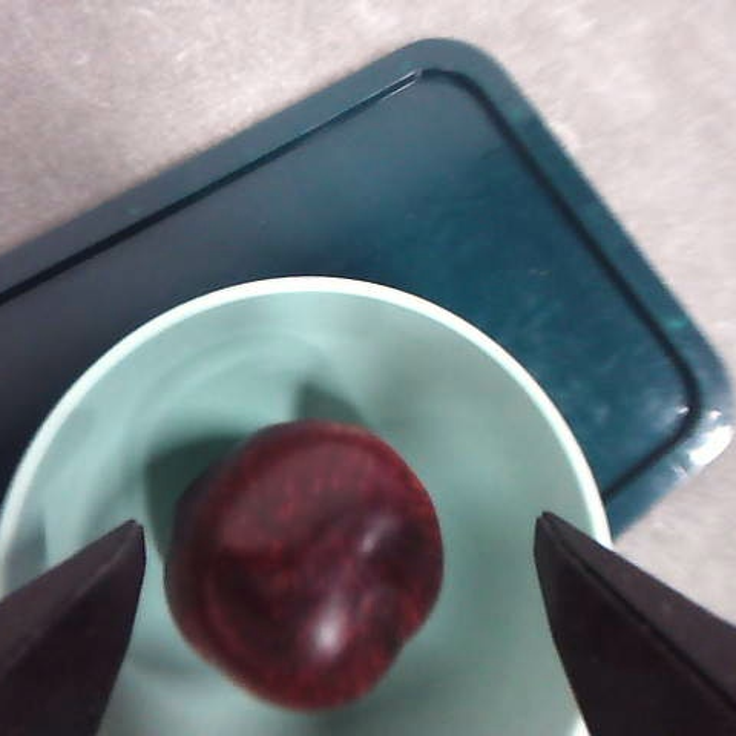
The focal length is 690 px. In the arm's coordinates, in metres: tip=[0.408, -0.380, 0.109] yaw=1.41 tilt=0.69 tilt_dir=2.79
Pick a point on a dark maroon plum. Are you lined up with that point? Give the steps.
Dark maroon plum: pixel (302, 561)
Going straight down, the gripper lands at: (336, 542)
Gap right in the image ≈ -0.006 m
Gap up in the image ≈ -0.004 m
Image right, in the arm's axes = (cos(yaw), sin(yaw)) = (cos(1.41), sin(1.41)) = (0.160, 0.987)
Image up, in the arm's axes = (-sin(yaw), cos(yaw)) = (-0.987, 0.160)
Move = gap right × image right + gap up × image up = -0.006 × (0.160, 0.987) + (-0.004) × (-0.987, 0.160) = (0.003, -0.007) m
Target = tip + move = (0.408, -0.380) + (0.003, -0.007) = (0.411, -0.387) m
Distance to move = √(0.003² + (-0.007)²) = 0.008 m
Lined up (within 0.02 m)? 0.008 < 0.02, so yes
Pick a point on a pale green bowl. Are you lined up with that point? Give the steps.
Pale green bowl: pixel (485, 416)
Going straight down, the gripper lands at: (336, 542)
Gap right in the image ≈ 0.038 m
Gap up in the image ≈ 0.029 m
Image right, in the arm's axes = (cos(yaw), sin(yaw)) = (cos(1.41), sin(1.41)) = (0.160, 0.987)
Image up, in the arm's axes = (-sin(yaw), cos(yaw)) = (-0.987, 0.160)
Move = gap right × image right + gap up × image up = 0.038 × (0.160, 0.987) + 0.029 × (-0.987, 0.160) = (-0.023, 0.042) m
Target = tip + move = (0.408, -0.380) + (-0.023, 0.042) = (0.385, -0.338) m
Distance to move = √((-0.023)² + 0.042²) = 0.048 m
Lined up (within 0.02 m)? 0.048 ≥ 0.02, so no
